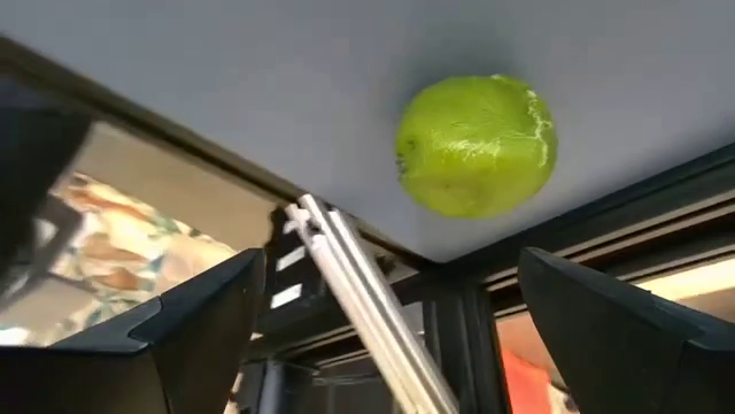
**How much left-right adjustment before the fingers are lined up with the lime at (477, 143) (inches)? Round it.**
right: 1 in

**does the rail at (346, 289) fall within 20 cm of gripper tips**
yes

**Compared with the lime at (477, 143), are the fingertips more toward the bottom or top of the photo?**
bottom

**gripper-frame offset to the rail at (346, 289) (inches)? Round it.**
left: 1 in, down: 2 in, forward: 3 in

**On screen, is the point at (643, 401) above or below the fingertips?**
below

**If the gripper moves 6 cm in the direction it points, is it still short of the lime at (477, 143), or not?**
no

